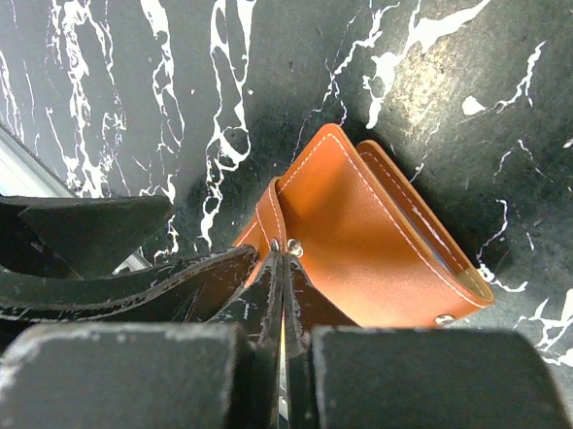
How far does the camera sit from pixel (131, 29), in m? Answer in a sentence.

Measured from the camera, pixel (131, 29) is 0.204m away.

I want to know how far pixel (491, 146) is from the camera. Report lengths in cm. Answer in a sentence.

Measured from the camera, pixel (491, 146) is 11.7cm away.

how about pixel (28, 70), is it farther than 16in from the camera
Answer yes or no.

No

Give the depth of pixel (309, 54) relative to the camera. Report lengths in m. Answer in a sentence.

Pixel (309, 54) is at a depth of 0.144m.

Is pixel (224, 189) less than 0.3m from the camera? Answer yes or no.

Yes

